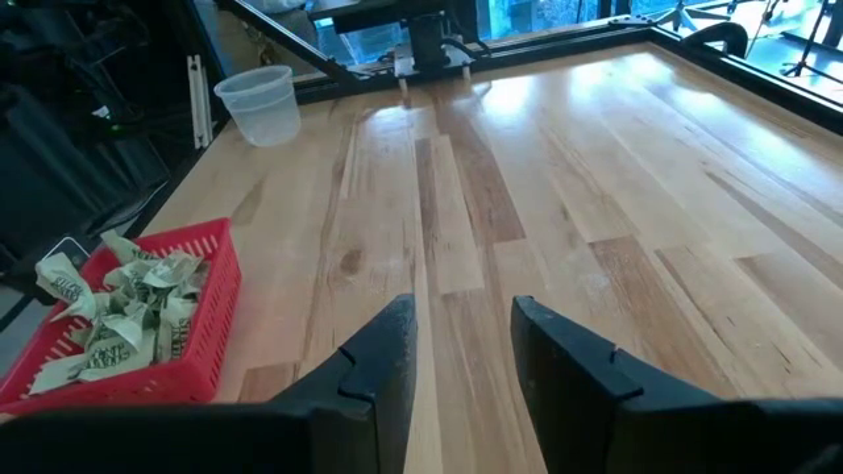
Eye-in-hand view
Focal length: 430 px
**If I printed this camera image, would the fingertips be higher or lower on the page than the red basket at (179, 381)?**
higher

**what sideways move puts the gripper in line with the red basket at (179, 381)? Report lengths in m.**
left 0.157 m

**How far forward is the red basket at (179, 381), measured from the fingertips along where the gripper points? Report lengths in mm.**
108 mm

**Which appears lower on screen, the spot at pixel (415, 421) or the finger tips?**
the spot at pixel (415, 421)

